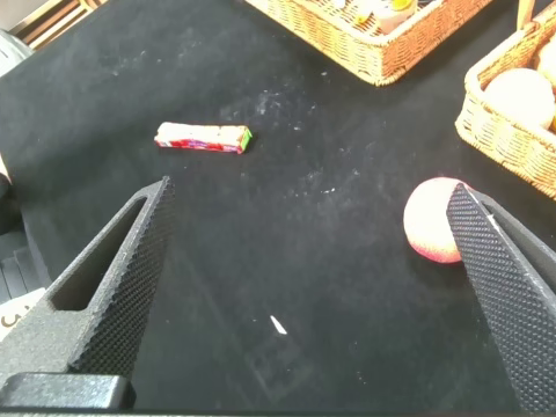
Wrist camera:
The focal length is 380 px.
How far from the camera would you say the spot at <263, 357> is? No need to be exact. 14 inches
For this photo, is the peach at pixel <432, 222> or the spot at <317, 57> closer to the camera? The peach at pixel <432, 222>
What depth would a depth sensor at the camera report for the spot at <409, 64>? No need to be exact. 18 inches
